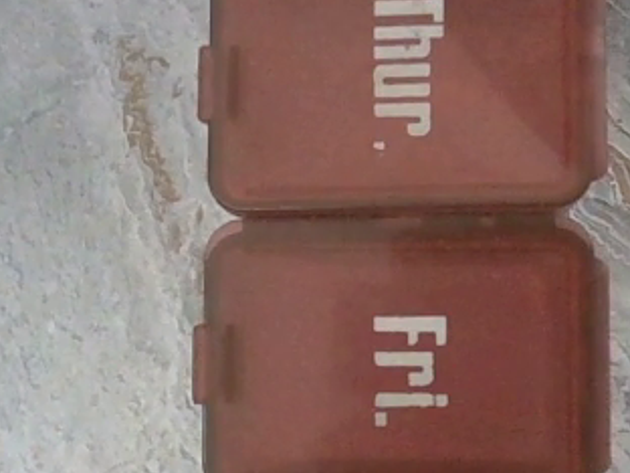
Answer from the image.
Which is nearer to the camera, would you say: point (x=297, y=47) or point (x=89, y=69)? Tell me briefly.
Point (x=297, y=47) is nearer the lens.
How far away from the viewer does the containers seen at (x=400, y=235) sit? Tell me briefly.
The containers seen at (x=400, y=235) sits about 76mm away.
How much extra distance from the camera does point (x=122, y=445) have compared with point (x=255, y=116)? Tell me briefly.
Roughly 138mm farther from the camera.
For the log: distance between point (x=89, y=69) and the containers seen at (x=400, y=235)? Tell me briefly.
I get 229mm.
